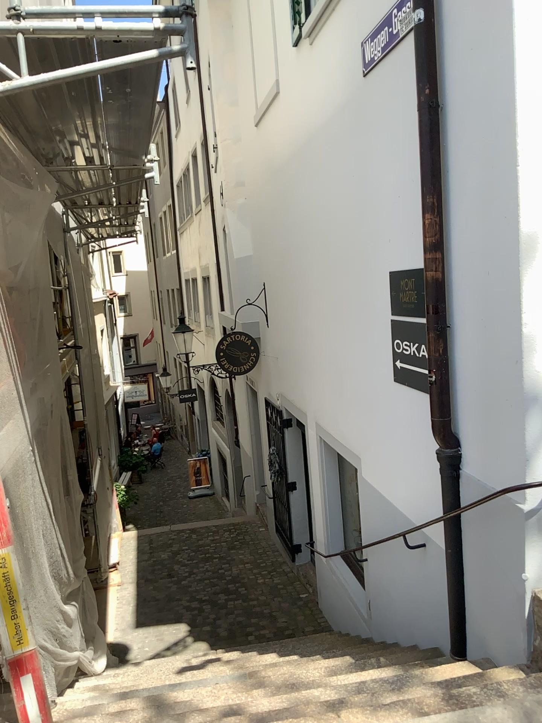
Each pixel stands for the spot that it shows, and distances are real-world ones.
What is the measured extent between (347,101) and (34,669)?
383 cm

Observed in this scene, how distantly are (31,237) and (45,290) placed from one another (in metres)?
0.59

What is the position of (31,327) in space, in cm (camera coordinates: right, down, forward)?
(-156, -21, 389)

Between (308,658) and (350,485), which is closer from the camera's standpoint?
(308,658)

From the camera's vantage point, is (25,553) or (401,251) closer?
(25,553)

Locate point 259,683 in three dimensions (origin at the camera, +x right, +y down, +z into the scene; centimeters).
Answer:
(-7, 176, 328)

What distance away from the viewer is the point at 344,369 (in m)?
4.73

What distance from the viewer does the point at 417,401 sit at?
3.56m

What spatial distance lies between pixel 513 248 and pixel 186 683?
9.85 ft

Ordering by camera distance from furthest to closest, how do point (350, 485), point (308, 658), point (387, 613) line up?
1. point (350, 485)
2. point (387, 613)
3. point (308, 658)

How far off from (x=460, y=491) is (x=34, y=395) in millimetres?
2593

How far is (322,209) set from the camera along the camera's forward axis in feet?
15.9

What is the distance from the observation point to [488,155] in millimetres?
2549

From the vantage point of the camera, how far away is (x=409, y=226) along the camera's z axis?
342 cm

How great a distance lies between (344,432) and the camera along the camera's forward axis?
16.1 ft

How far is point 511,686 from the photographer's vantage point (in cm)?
226

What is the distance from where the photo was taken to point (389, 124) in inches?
140

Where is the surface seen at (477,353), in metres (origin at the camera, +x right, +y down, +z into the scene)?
(0.96, -0.03, 2.81)

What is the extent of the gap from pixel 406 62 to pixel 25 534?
125 inches

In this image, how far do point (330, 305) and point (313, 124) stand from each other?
1459 millimetres

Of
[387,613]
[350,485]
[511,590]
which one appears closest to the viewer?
[511,590]

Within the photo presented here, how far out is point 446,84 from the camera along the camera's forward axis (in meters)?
2.82
